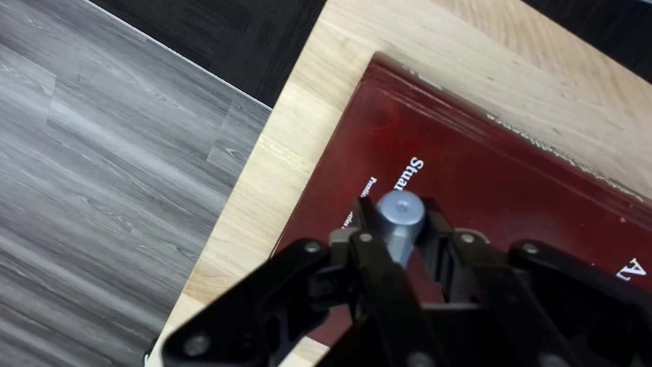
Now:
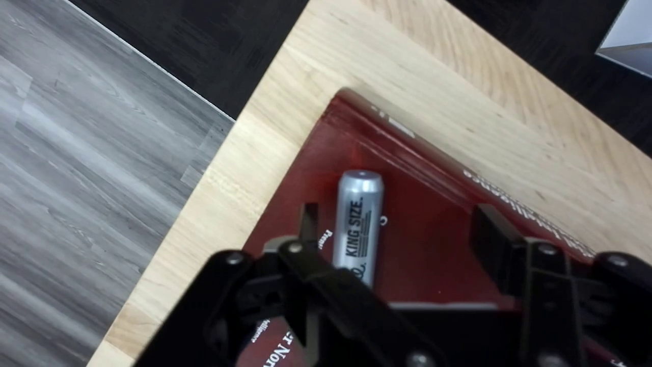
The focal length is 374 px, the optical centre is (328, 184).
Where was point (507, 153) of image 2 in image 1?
[524, 96]
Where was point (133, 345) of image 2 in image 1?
[207, 295]
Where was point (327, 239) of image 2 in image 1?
[372, 185]
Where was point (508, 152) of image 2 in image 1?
[525, 95]
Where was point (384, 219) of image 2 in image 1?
[420, 163]
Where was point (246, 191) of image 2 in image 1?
[295, 153]
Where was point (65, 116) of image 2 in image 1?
[92, 110]
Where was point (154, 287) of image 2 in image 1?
[221, 244]
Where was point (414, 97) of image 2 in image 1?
[438, 54]
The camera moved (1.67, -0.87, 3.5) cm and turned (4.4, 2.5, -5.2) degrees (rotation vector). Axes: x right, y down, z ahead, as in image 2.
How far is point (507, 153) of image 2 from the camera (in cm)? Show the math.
Same point in image 1: (524, 96)
Lens distortion: small
Corrected for the turn = (524, 96) rotated by (-4.4, -2.5, 5.2) degrees = (507, 144)
Shift in y = 144 - 153 = -9 px, too small to triangulate
Estimated depth ≈ 20.8 cm
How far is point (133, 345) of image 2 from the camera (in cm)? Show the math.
Same point in image 1: (207, 295)
Lens distortion: small
Corrected for the turn = (207, 295) rotated by (-4.4, -2.5, 5.2) degrees = (174, 316)
Shift in x = 174 - 133 = 41 px
Pixels from centre = 174 - 328 = -154 px
Depth = (focal length * move right - pixels from centre * move ahead) / shift = (374 * 1.67 - (-154) * 3.5) / 41 = (624.58 - (-539)) / 41 = 1163.58 / 41 = 28.4 cm
